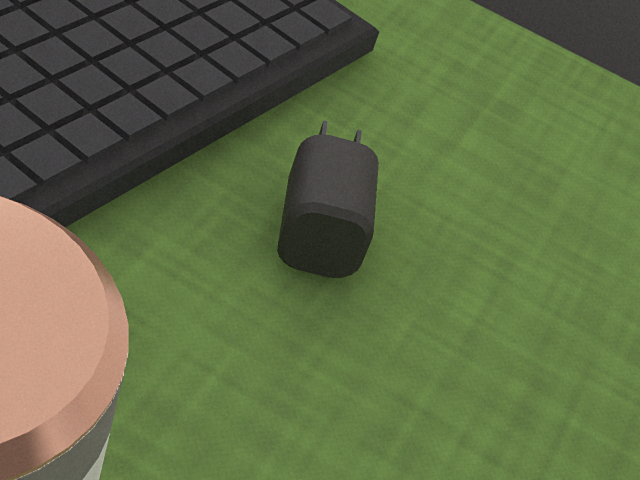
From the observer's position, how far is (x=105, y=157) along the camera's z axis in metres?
0.384

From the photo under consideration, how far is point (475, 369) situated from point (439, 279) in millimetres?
40

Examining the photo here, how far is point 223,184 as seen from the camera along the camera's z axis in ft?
1.349

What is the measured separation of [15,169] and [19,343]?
0.187 m

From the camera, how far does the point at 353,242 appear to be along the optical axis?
377mm

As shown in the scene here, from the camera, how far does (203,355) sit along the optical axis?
355mm

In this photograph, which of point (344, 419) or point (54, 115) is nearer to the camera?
point (344, 419)

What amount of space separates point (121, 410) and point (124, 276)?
52 millimetres

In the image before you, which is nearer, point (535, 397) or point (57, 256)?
point (57, 256)

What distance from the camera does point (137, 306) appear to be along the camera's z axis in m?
0.361

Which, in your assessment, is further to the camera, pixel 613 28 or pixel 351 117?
pixel 613 28

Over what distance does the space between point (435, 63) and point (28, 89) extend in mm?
185

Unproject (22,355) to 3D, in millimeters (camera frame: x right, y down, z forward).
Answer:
(-48, 19, 187)

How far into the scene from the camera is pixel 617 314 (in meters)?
0.418

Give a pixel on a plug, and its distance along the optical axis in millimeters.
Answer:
(329, 206), 370 millimeters

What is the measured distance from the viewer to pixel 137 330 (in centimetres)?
35.5

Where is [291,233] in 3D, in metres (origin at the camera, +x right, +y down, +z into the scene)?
(-0.009, -0.002, 0.376)

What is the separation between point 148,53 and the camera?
42.5 centimetres
